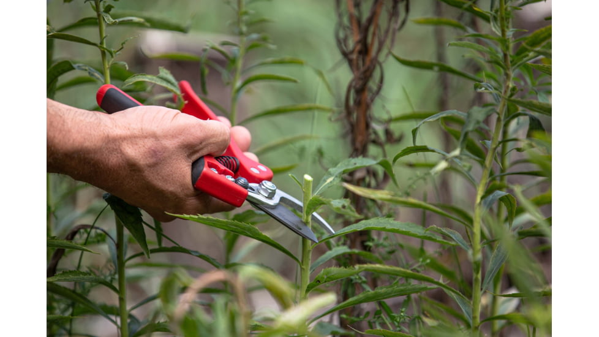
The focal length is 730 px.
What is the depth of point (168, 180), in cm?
48.8
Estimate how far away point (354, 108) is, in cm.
64.9
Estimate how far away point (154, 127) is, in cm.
48.1
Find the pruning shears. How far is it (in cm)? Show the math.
Pixel: (226, 167)
Opposite edges: (105, 84), (333, 233)
Span in pixels = sqrt((333 - 105)^2 + (233 - 84)^2) = 272 px
Physical span: about 19.0 cm
Depth = focal length * physical span / span in pixels = 730 * 19.0 / 272 = 51.0 cm
